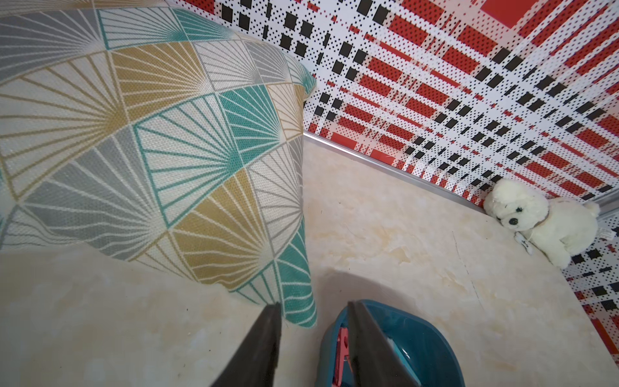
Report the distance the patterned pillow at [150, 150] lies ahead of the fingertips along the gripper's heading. 89 mm
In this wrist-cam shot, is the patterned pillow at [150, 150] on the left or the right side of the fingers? left
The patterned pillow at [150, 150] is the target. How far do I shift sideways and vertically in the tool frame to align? left: 116 mm, then up: 42 mm
